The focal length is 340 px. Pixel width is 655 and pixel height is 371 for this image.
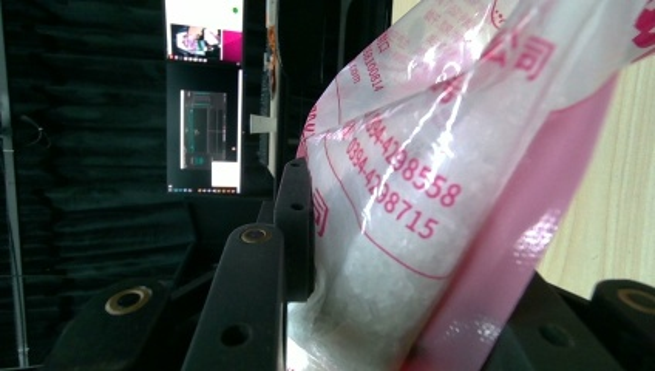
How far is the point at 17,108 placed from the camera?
168.8cm

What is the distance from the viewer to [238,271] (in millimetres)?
66

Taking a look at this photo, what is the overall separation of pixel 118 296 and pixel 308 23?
122.1 centimetres

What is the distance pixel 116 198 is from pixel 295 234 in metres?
2.09

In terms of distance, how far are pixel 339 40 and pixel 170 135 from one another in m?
0.98

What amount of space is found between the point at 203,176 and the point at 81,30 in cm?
96.1

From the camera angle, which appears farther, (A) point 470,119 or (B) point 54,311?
(B) point 54,311

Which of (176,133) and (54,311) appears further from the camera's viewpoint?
(54,311)

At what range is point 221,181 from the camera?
1.73 meters

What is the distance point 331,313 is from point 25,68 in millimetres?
2275

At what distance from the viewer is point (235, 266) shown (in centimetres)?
6.7

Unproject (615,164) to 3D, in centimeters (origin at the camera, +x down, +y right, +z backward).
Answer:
(-1.3, 18.4, -21.0)

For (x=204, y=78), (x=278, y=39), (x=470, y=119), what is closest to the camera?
(x=470, y=119)

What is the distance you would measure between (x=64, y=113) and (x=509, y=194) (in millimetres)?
2210

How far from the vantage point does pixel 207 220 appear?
6.025ft

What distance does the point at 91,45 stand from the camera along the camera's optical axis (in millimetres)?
1697

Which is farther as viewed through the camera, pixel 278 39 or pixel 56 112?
pixel 56 112

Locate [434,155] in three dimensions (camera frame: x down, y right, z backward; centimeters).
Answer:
(-0.6, 2.1, -6.6)

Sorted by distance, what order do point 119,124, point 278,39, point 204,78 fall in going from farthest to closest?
1. point 119,124
2. point 204,78
3. point 278,39

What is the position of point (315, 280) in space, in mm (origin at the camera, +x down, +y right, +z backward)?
(24, -3, -86)

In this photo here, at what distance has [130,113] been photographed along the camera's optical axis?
1775 mm

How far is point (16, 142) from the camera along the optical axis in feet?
5.60

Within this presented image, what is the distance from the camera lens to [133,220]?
186.3cm
